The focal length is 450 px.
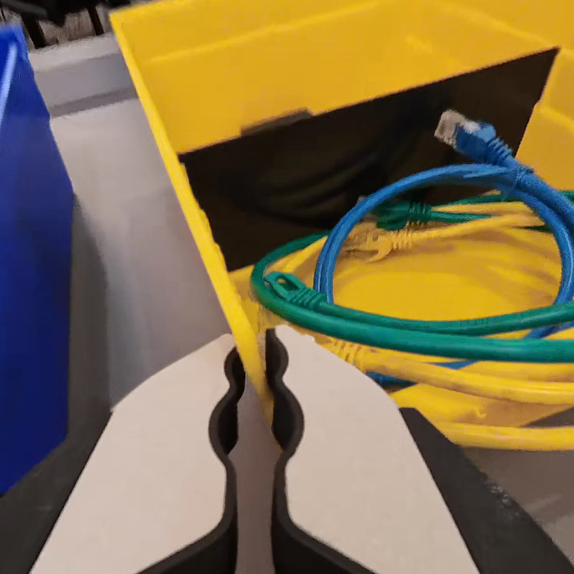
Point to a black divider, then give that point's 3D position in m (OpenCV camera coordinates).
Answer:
(305,180), at (0.008, -0.050, 0.247)

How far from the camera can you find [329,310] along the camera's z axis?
16.6 centimetres

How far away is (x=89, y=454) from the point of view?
0.253ft

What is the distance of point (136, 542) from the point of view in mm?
60

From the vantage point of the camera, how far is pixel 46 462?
0.075 m

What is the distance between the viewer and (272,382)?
0.119 m

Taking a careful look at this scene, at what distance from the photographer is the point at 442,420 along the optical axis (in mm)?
131

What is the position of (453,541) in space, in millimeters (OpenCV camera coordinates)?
(25, 39, 64)

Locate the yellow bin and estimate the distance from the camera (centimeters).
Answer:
[305,22], 33.7 centimeters

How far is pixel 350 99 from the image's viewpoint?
14.89 inches

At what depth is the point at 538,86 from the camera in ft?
0.856
